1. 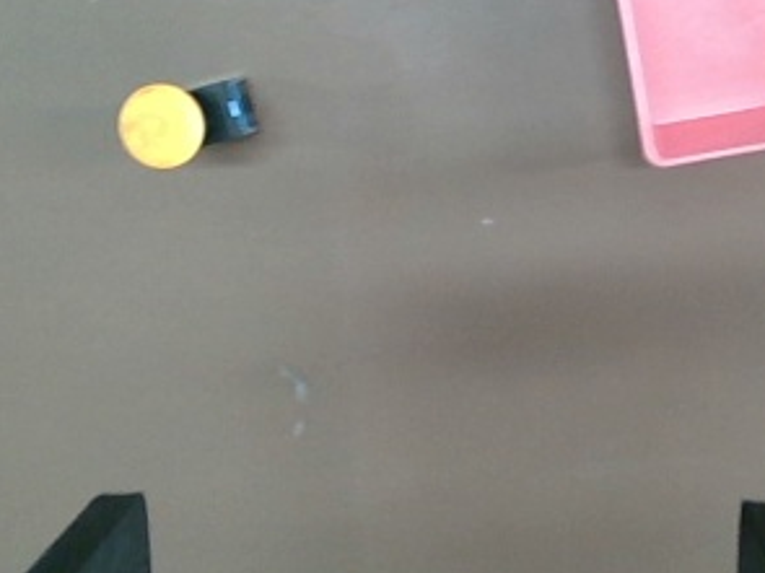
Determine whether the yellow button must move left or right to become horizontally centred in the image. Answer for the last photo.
right
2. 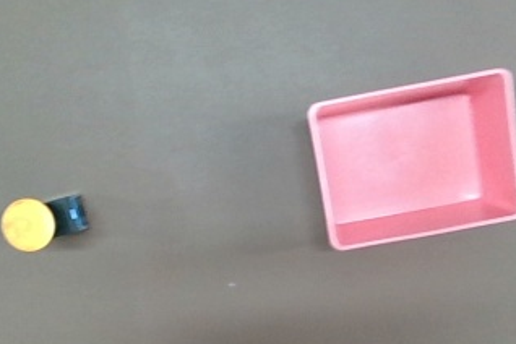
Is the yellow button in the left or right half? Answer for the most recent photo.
left
